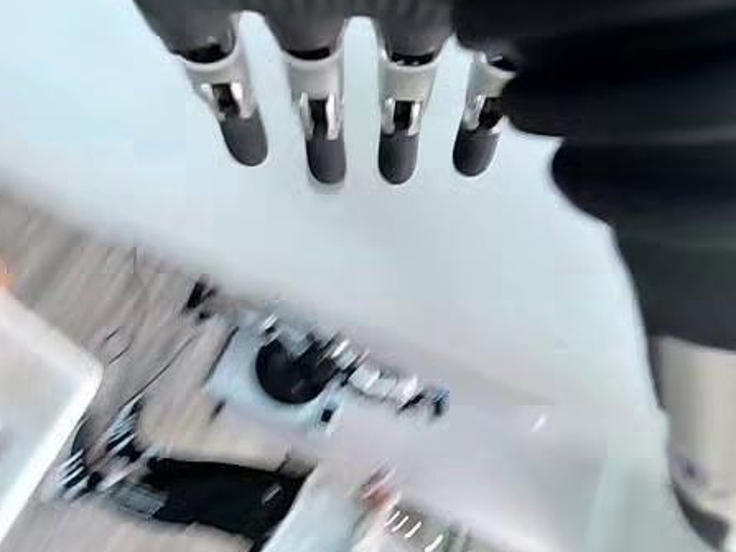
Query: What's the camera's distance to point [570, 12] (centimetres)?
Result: 8.0
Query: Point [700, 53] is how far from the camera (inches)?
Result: 3.0
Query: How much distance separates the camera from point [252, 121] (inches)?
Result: 6.4
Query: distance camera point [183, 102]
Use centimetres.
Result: 75.4
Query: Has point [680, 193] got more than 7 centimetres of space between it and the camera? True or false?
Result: true
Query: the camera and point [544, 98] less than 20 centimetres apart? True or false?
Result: true
